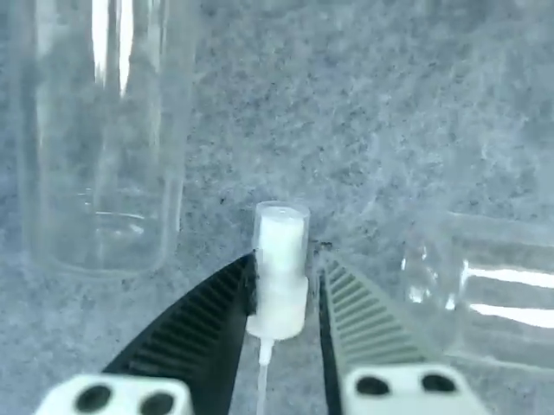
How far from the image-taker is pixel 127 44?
11.6 centimetres

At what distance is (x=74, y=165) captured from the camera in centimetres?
13.1

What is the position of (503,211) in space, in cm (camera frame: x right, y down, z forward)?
(7.2, 0.1, 12.5)

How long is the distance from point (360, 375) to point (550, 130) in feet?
0.306

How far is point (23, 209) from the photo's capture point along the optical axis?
139 millimetres

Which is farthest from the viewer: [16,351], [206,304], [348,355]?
[16,351]

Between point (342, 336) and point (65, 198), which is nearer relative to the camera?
point (342, 336)

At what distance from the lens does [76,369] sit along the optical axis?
0.539 feet

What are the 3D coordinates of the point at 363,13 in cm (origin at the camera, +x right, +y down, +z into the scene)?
(2.4, -5.3, 10.8)

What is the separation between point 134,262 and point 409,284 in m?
0.099

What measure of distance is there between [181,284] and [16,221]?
0.063 metres

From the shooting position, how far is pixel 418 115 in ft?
0.382

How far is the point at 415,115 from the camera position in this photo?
0.382 ft

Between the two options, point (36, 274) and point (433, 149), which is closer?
point (433, 149)

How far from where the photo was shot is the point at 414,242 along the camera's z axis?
0.131 metres

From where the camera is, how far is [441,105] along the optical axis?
0.115 m

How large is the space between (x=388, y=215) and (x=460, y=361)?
0.067 metres

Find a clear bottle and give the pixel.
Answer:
(98, 130)
